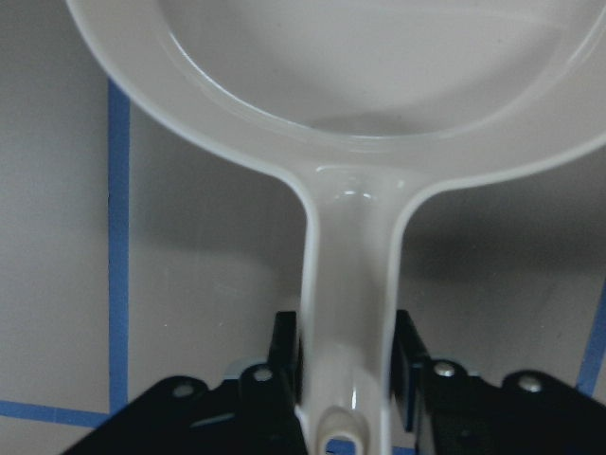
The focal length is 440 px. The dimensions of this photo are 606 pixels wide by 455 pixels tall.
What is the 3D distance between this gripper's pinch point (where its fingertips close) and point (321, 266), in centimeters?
2.6

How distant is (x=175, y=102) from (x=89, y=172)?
0.061 meters

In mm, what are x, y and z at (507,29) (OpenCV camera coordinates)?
(81, -81, 182)

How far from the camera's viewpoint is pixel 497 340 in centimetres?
21.8

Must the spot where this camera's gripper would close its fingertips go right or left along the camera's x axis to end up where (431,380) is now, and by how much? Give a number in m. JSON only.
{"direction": "right", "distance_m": 0.017}

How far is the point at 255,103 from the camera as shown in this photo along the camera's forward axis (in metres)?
0.189

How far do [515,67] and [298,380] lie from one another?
0.500ft

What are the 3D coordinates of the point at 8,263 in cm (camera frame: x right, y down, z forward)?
(-14.8, 1.8, 21.5)

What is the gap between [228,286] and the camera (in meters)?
0.215

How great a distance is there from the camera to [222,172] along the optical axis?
20.2 cm

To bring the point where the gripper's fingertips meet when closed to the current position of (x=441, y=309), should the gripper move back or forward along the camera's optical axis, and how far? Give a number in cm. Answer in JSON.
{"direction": "forward", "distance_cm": 5.5}

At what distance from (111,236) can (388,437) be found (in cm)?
15.1

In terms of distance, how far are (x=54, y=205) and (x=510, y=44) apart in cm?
21.5

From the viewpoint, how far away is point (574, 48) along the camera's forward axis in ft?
0.592

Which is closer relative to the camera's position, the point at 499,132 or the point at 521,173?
the point at 521,173

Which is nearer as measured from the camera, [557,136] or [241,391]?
[241,391]

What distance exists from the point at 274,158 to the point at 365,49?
0.214 feet

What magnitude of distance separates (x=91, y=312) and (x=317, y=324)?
0.131 meters

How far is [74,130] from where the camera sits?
7.87 inches

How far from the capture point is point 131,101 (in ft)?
0.646

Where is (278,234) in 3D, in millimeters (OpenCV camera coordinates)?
(-15, 4, 208)

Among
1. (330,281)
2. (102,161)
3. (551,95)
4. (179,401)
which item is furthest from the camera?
(102,161)

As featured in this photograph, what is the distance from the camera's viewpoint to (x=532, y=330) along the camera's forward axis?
216 millimetres

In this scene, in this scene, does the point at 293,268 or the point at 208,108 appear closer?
the point at 208,108

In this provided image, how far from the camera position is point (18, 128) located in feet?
0.657

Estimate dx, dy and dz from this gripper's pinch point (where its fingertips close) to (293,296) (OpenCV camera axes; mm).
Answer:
(-20, -5, 56)

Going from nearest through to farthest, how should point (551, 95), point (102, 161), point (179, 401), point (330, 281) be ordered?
point (179, 401), point (330, 281), point (551, 95), point (102, 161)
